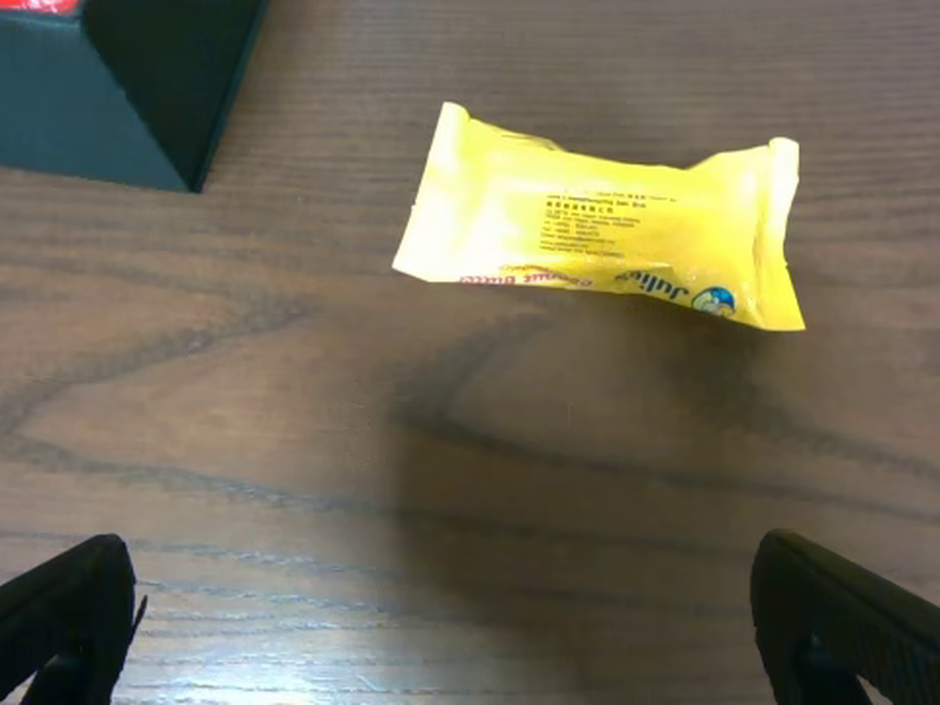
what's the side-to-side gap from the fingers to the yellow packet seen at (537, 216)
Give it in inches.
Right by 1.3 inches.

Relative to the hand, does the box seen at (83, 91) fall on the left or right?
Left.

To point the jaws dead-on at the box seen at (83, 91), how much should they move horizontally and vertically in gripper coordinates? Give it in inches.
Left by 4.1 inches, then up by 2.5 inches.

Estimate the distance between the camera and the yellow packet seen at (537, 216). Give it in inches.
8.0 inches.

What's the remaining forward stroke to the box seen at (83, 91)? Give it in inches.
5.1 inches.

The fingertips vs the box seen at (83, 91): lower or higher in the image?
Lower.

